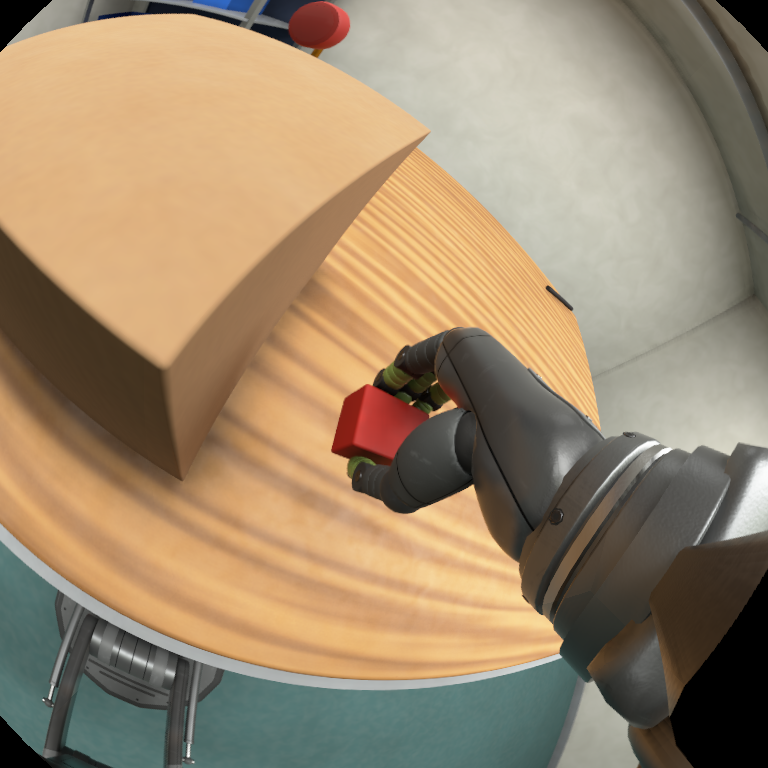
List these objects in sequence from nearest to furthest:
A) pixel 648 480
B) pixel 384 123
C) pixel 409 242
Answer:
1. pixel 648 480
2. pixel 384 123
3. pixel 409 242

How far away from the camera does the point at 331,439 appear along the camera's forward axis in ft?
1.14

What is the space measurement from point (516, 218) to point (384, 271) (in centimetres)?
298.9

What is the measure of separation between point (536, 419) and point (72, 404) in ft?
1.17

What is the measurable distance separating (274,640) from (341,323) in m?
0.40

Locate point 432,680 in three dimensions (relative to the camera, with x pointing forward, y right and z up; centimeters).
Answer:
(34.8, 8.4, -51.5)

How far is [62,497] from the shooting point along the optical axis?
0.490ft

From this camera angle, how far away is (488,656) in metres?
0.34

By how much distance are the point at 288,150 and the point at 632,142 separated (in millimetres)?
3561

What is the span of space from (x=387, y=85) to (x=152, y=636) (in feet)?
11.57

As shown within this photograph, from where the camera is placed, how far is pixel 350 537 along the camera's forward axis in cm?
31.2

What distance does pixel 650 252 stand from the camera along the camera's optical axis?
2301 millimetres

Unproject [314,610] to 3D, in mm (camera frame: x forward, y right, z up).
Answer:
(253, -73, -237)

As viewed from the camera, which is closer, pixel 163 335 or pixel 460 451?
pixel 163 335

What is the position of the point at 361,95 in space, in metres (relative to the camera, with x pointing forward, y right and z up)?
(0.180, -0.019, 0.248)

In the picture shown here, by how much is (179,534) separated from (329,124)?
1.077ft

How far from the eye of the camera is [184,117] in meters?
0.06

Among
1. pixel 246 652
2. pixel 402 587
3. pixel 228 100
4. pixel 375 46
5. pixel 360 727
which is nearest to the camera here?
pixel 228 100

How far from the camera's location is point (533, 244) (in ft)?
9.34

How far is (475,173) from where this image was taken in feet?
8.00

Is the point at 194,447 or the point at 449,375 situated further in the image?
the point at 194,447

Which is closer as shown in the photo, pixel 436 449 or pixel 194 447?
pixel 436 449

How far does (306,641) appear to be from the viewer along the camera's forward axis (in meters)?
0.23
